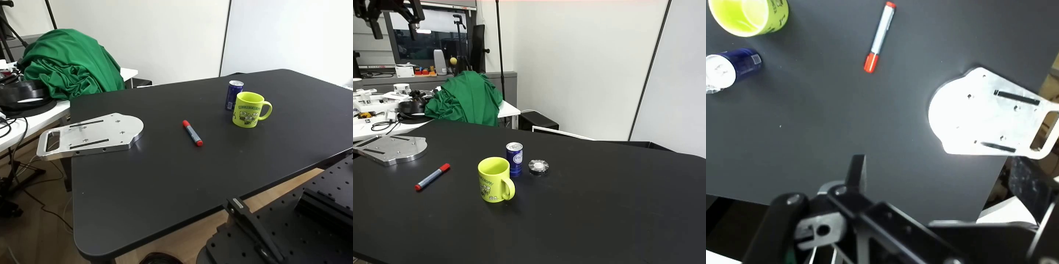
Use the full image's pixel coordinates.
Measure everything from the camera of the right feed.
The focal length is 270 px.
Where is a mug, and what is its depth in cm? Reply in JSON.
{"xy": [778, 15], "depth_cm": 44.5}
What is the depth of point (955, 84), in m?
0.525
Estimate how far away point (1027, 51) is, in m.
0.518
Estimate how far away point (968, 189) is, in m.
0.649
